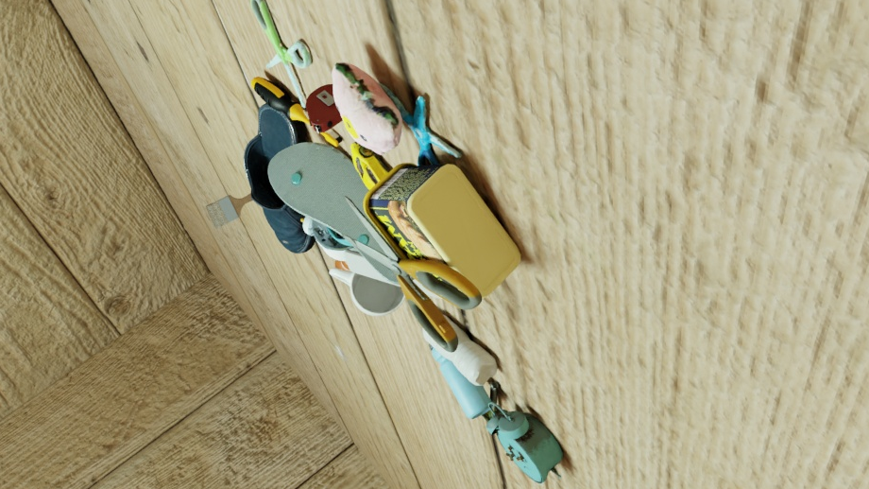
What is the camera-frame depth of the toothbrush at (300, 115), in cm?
116.5
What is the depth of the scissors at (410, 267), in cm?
90.1
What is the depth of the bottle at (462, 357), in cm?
116.0
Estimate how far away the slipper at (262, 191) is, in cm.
128.3
